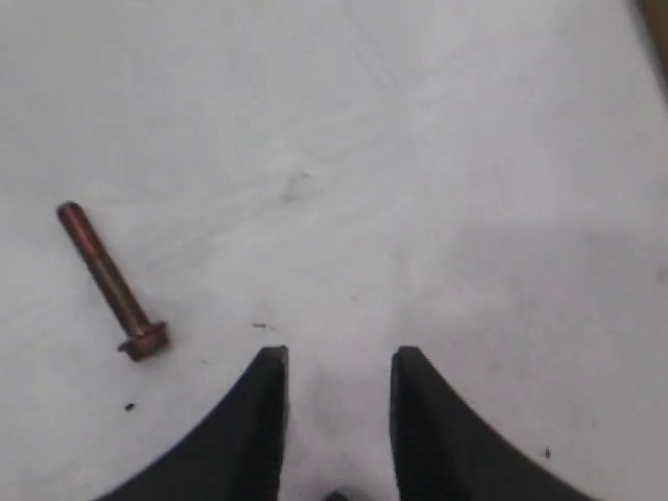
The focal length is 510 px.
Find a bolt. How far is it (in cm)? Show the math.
Pixel: (110, 283)
Edge pixels: (87, 216), (151, 356)
Span in pixels = √((151 − 87)² + (356 − 216)²) = 154 px
Physical span ≈ 6.1 cm
Depth = focal length × physical span ÷ span in pixels = 510 × 6.1 ÷ 154 = 20.2 cm
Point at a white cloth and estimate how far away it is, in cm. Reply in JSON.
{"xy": [438, 158], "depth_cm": 21.6}
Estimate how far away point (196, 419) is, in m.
0.210
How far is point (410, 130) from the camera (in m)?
0.215
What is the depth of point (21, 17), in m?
0.200
